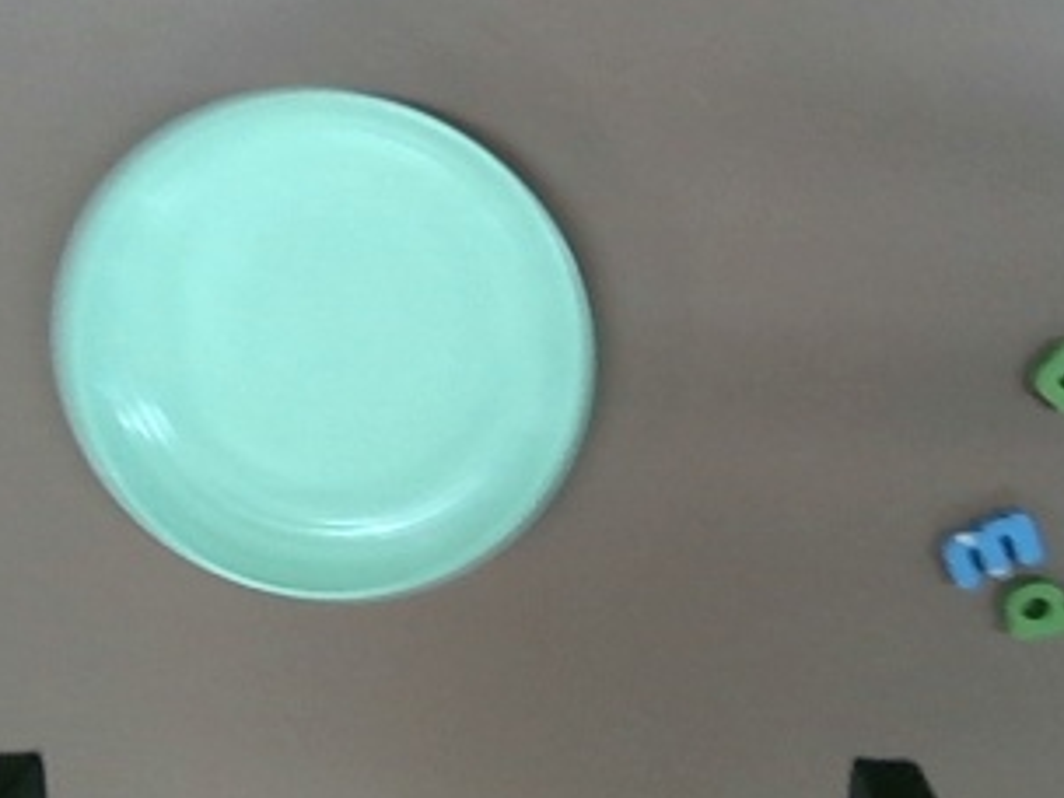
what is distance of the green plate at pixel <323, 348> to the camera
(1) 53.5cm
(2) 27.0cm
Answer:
1
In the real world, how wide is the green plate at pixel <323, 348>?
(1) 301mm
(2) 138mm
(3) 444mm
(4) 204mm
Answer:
4
